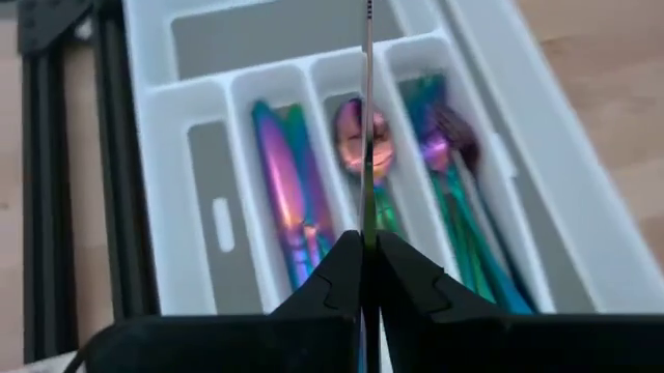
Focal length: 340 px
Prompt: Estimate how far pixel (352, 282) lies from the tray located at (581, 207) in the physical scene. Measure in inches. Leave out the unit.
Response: 11.1

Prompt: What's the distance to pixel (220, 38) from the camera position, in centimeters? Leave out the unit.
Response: 30.3

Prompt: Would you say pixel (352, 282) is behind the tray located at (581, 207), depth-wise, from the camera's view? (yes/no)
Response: No.

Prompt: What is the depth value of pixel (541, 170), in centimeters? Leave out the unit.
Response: 28.8

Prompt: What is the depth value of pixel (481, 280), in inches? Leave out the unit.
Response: 9.4

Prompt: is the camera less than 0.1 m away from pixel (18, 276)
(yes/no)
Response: No.

